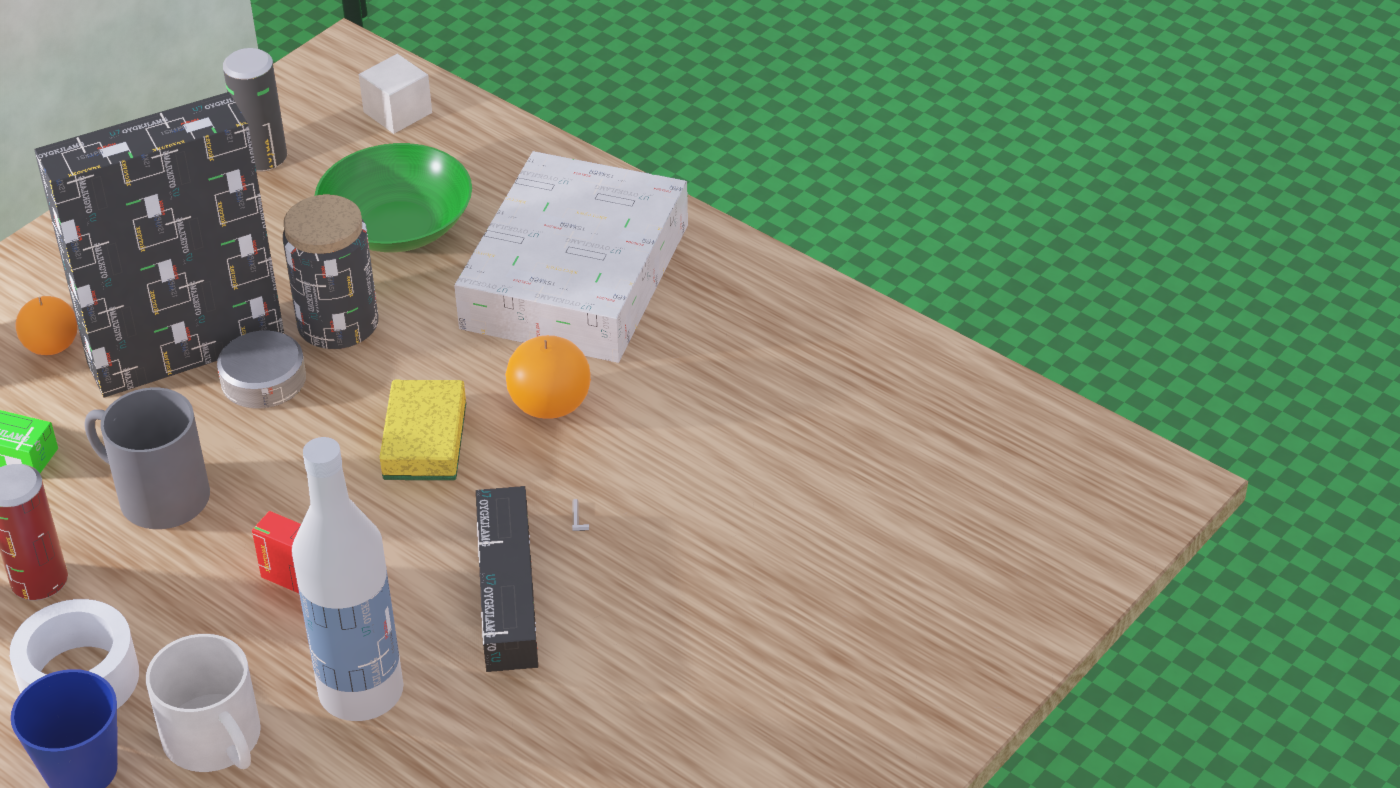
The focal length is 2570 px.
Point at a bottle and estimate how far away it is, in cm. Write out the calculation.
Pixel: (345, 595)
Edges: (298, 586), (386, 571)
Size in pixels = √((386 - 298)² + (586 - 571)²) = 89 px
Physical size ≈ 7.4 cm
Depth = focal length × physical size / size in pixels = 2570 × 7.4 / 89 = 213.7 cm
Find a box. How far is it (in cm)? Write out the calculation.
Pixel: (573, 255)
Edges: (483, 236), (662, 274)
Size in pixels = √((662 - 483)² + (274 - 236)²) = 183 px
Physical size ≈ 18.8 cm
Depth = focal length × physical size / size in pixels = 2570 × 18.8 / 183 = 264.0 cm
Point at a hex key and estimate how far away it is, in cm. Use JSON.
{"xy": [576, 517], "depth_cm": 243.1}
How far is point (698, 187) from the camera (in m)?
4.11
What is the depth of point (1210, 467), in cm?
247.3
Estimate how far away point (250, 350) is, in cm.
256.1
